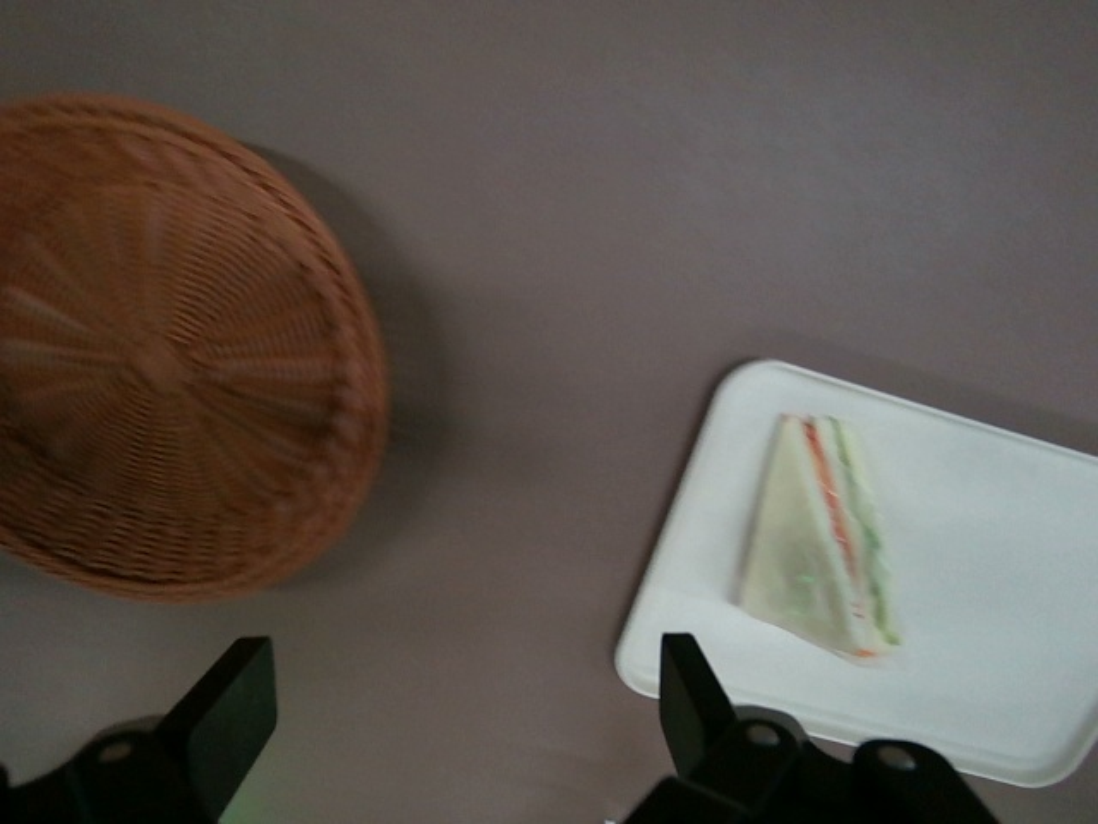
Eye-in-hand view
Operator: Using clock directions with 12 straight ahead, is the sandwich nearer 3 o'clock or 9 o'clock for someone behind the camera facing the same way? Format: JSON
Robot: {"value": "3 o'clock"}
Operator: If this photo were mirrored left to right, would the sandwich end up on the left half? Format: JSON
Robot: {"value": "yes"}
